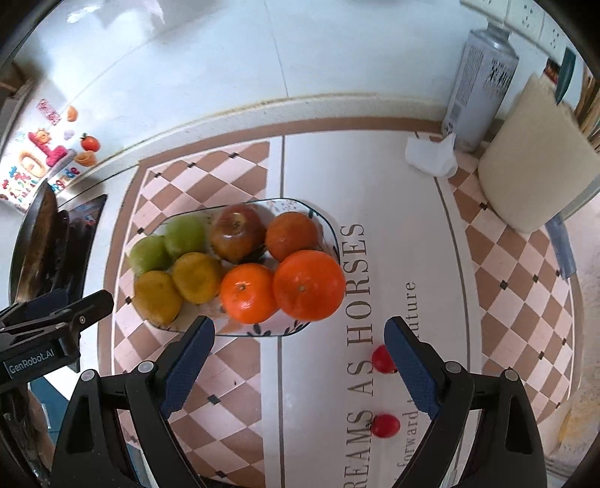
Q1. In a NumPy image array indexed as img[row, col] with row 0 at the top, is the row index of the white tissue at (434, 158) larger than that of the orange at (309, 283)?
A1. no

Q2. If the box drawn around the white tissue is expanded until it covers the orange at (309, 283) too, which vertical edge of the box stays where it was, the left or right one?
A2. right

Q3. Starting at the brownish apple in the picture, which horizontal direction leads away from the white tissue, right or left?
A3. left

Q4. Would a camera move just long enough to touch the orange at (309, 283) be too short to touch the white tissue?
A4. yes

Q5. Suppose we store range-from-camera for the white tissue and the orange at (309, 283). Which gets the maximum of the two ranges, the white tissue or the orange at (309, 283)?
A5. the white tissue

